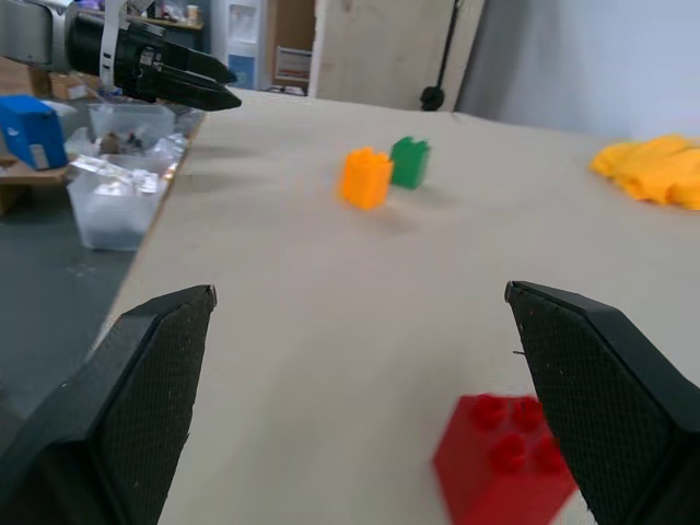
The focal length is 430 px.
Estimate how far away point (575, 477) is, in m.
0.076
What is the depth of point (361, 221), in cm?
34.2
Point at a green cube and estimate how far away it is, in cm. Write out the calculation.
Pixel: (409, 155)
Opposite edges: (403, 186), (413, 141)
Apparent size = sqrt((413 - 403)**2 + (186 - 141)**2) = 46 px
Physical size ~ 4.4 cm
Depth = focal length * physical size / apparent size = 430 * 4.4 / 46 = 41.1 cm
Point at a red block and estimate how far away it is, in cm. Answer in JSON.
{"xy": [504, 475], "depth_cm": 12.2}
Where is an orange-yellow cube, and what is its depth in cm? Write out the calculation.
Pixel: (365, 179)
Opposite edges: (359, 206), (373, 151)
Apparent size = sqrt((373 - 359)**2 + (206 - 151)**2) = 57 px
Physical size ~ 4.7 cm
Depth = focal length * physical size / apparent size = 430 * 4.7 / 57 = 35.5 cm
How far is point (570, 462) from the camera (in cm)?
7.8
